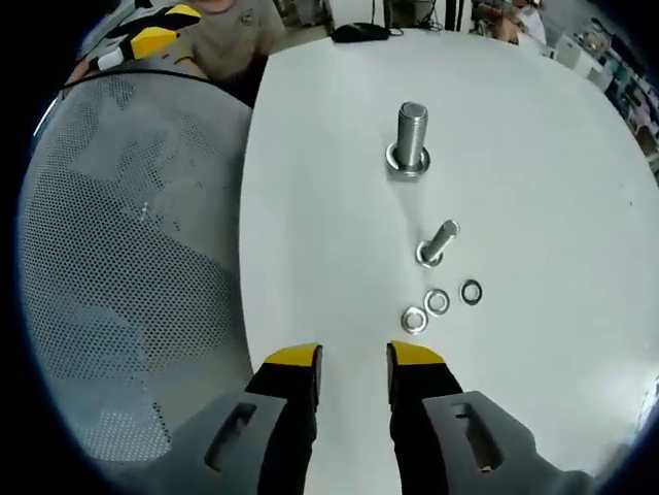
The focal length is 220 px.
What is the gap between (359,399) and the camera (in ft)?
0.446

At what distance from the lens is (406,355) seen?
3.47 inches

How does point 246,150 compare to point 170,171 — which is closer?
point 170,171

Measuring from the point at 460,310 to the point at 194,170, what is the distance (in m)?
0.281

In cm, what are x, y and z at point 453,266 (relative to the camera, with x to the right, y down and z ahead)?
(8.4, 1.4, 15.0)

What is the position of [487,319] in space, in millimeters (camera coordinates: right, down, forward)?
(111, 55, 135)

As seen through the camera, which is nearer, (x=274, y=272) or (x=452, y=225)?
(x=452, y=225)

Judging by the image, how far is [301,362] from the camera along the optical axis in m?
0.084

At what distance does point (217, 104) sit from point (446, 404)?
34.8 centimetres

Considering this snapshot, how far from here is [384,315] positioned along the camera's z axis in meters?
0.151

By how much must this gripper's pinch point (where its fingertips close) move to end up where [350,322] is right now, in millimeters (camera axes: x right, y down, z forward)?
(-6, -1, 26)

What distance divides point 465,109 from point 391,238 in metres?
0.190

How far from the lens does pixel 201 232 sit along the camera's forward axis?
182mm

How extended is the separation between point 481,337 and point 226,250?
0.246m

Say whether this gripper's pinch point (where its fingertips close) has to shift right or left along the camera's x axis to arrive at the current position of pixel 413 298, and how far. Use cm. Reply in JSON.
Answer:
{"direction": "right", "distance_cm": 4.0}

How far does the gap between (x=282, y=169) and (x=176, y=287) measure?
0.151 metres

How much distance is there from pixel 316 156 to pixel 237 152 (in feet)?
0.393

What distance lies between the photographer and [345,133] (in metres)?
0.201

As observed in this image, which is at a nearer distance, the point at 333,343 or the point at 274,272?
the point at 333,343

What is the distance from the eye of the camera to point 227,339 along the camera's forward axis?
0.173 metres

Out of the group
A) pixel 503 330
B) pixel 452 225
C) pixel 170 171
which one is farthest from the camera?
pixel 170 171

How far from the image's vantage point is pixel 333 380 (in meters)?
0.143

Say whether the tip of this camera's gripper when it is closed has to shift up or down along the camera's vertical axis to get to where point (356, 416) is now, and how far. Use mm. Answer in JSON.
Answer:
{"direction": "down", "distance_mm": 75}

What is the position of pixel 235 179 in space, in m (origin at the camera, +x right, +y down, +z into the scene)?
(-0.129, -0.081, 0.228)

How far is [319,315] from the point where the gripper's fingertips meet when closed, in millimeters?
43

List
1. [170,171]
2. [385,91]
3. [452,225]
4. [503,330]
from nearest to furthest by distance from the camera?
[452,225], [503,330], [170,171], [385,91]

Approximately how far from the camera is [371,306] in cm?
15.4
